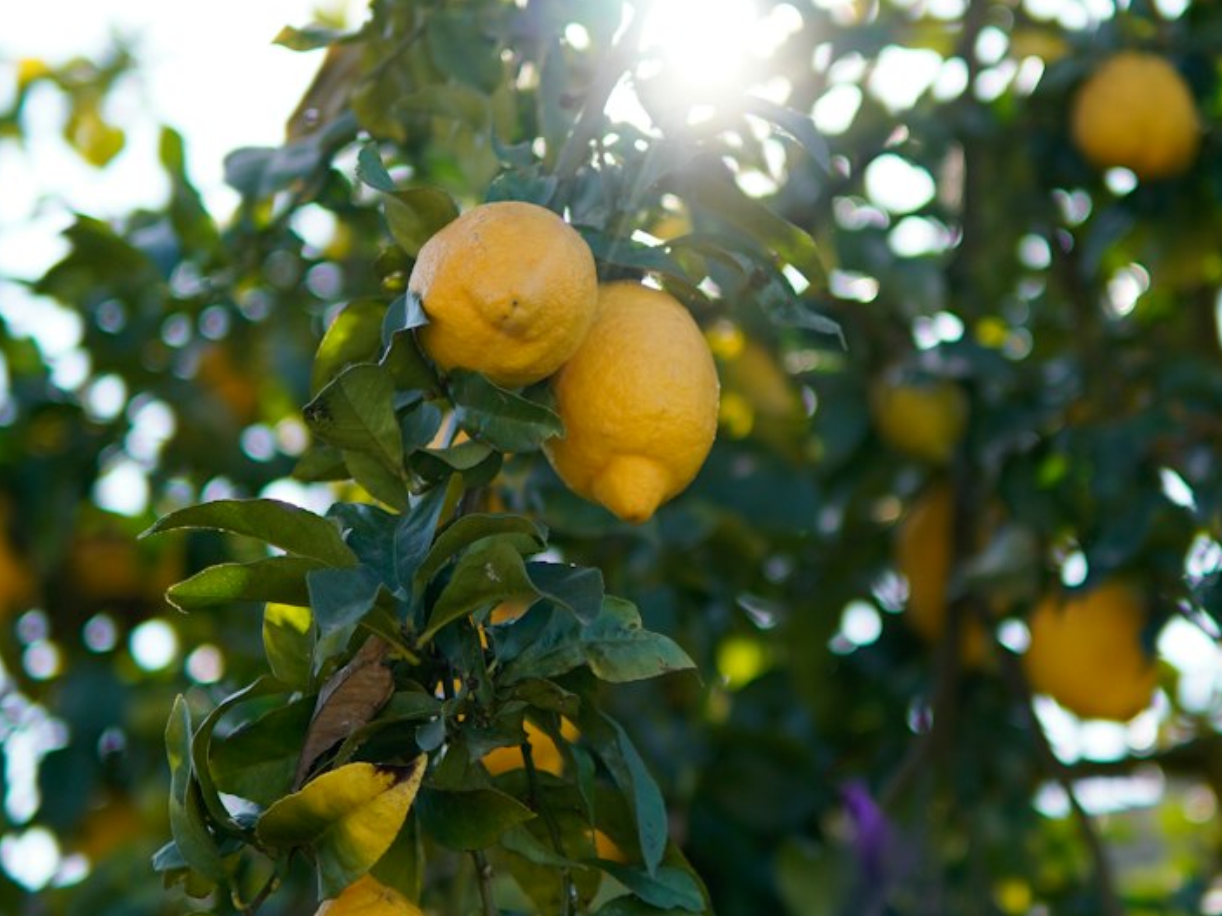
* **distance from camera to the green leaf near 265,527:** 1.10m
